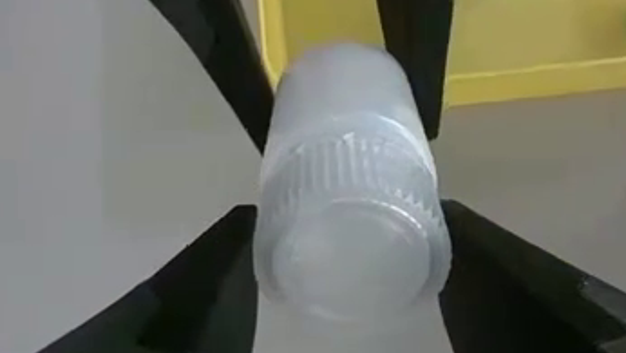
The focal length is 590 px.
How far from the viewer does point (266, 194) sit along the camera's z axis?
0.317 ft

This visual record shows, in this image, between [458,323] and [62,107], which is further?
[62,107]

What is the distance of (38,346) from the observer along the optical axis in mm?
283

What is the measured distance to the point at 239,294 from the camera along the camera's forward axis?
0.081 metres

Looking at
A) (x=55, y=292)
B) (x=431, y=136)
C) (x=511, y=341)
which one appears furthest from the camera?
(x=55, y=292)

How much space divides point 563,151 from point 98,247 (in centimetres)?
24.0

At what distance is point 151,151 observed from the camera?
301 mm

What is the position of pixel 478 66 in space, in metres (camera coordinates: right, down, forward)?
(0.088, -0.059, 0.312)

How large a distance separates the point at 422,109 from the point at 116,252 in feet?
0.668

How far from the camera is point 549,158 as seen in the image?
0.998 ft

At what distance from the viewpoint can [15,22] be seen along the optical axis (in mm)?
312

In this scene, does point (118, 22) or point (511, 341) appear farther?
point (118, 22)

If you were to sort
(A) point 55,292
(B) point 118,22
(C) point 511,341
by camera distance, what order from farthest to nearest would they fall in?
(B) point 118,22
(A) point 55,292
(C) point 511,341

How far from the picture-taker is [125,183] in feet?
0.977

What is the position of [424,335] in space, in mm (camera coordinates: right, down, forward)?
(53, 75, 288)

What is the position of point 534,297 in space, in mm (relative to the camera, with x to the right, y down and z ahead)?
(27, 15, 74)

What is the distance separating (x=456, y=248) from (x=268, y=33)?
18.2 cm

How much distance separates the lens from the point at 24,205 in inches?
11.62

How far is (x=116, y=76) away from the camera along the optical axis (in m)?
0.308

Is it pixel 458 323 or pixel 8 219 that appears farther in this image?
pixel 8 219

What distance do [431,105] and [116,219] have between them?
0.204m

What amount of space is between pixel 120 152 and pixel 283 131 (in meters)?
0.216

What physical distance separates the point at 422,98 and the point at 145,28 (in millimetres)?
220
